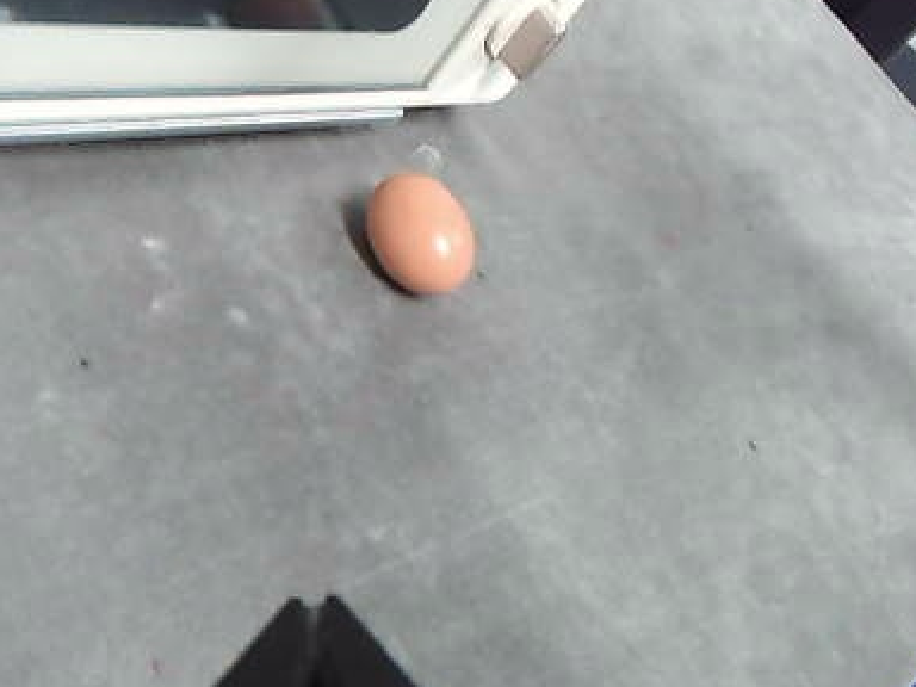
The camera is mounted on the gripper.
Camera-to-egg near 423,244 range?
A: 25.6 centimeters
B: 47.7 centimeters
B

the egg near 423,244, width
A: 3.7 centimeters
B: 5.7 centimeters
B

